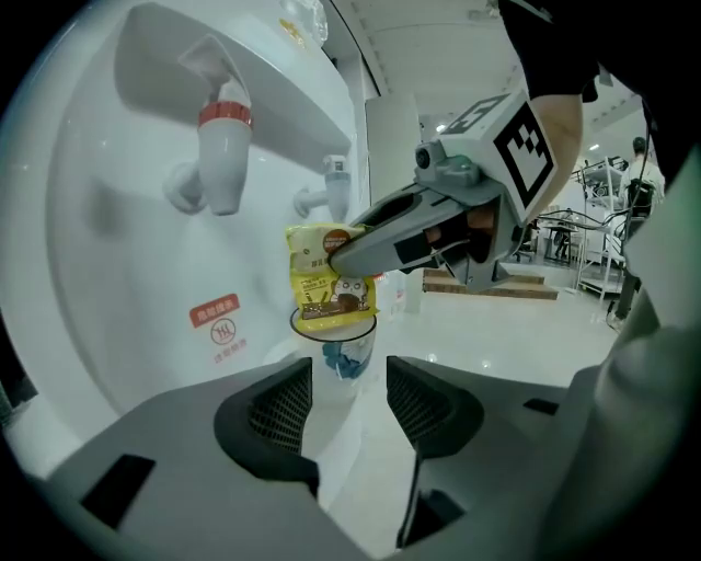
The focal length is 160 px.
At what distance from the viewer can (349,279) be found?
6.31 inches

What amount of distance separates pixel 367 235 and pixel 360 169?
1.474m

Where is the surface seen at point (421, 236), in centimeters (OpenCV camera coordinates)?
(5.2, -3.2, 11.6)

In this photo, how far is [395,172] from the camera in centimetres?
120.1

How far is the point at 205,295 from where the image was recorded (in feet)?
0.306

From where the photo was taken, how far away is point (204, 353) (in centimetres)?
9.2

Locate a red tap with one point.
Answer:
[223, 155]

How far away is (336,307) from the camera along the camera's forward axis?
0.160 metres

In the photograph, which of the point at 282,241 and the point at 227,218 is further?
the point at 282,241

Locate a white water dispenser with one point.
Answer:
(131, 252)

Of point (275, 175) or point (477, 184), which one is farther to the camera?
point (275, 175)

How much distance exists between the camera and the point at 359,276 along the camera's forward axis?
5.95 inches

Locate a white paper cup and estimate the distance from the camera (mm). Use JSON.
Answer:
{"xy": [336, 348], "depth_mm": 134}

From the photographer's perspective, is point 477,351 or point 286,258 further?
point 477,351

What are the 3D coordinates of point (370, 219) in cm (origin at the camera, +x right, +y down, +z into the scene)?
(2.1, -6.4, 17.1)

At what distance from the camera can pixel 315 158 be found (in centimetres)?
17.6

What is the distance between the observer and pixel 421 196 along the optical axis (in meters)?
0.130

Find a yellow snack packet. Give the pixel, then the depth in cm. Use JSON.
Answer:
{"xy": [329, 288], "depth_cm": 15.7}

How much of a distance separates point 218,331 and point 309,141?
211mm

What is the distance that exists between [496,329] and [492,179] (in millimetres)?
1625

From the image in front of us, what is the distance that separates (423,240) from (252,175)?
0.151 m
